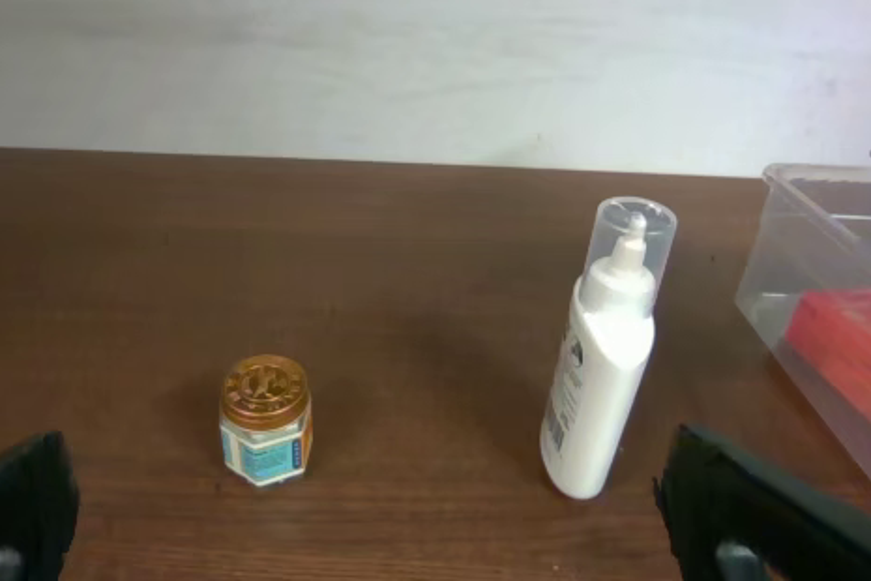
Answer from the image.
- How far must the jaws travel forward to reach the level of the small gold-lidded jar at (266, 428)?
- 133 mm
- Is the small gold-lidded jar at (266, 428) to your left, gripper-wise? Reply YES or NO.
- YES
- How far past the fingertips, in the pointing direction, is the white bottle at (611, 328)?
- 130 mm
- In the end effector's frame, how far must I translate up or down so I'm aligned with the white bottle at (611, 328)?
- 62 mm down
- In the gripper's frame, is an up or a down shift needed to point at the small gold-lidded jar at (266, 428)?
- down
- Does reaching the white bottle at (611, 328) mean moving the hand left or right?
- right
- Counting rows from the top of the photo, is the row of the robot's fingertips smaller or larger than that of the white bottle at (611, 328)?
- larger
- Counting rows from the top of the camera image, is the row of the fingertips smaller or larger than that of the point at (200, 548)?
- smaller
